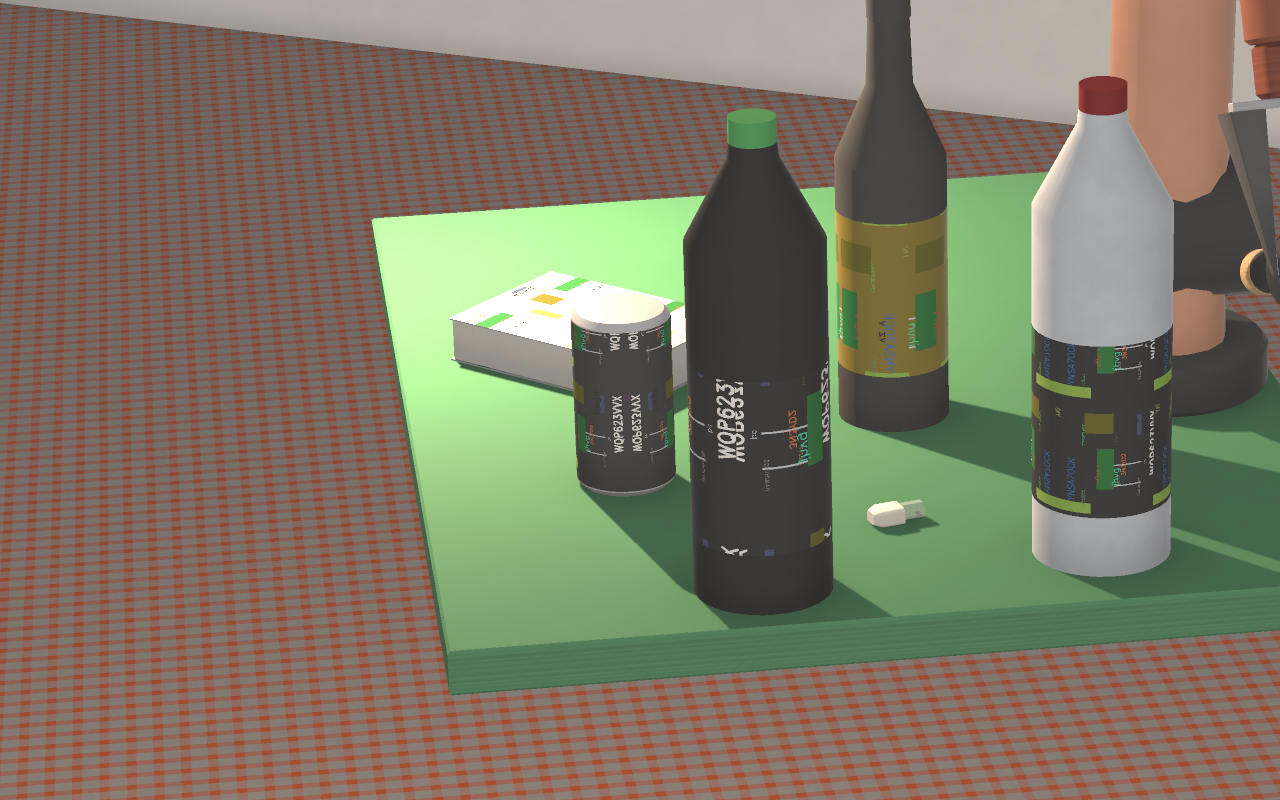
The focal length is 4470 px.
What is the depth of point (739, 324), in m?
2.707
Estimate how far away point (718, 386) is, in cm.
272.9
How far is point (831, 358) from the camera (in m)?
3.184
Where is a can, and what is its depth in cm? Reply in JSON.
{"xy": [623, 394], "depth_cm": 293.0}
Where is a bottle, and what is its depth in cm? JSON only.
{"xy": [1102, 347], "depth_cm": 275.7}
